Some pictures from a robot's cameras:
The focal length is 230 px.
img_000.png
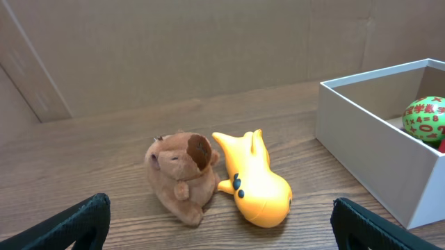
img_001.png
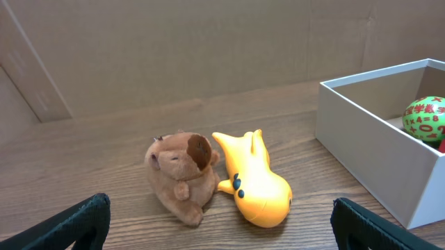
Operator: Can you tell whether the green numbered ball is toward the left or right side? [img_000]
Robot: right
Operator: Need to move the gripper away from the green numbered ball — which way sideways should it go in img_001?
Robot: left
